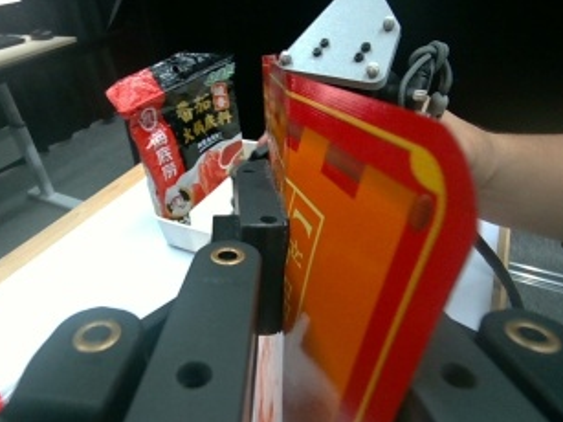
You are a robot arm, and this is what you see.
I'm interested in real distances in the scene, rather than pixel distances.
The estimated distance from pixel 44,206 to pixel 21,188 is 1.0 feet.
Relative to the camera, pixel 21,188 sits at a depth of 6.4 feet.
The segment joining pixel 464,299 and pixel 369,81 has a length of 1.0 feet.
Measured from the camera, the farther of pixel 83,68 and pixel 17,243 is pixel 83,68.
